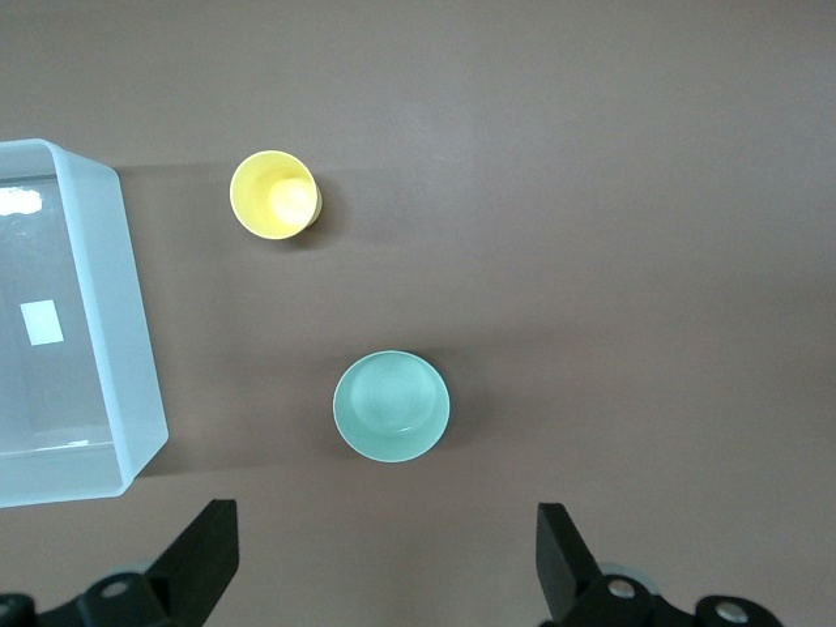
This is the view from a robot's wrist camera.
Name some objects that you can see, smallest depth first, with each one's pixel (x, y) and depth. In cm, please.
1. yellow cup: [273, 195], 51.6 cm
2. clear plastic bin: [81, 409], 56.0 cm
3. teal bowl: [393, 405], 56.3 cm

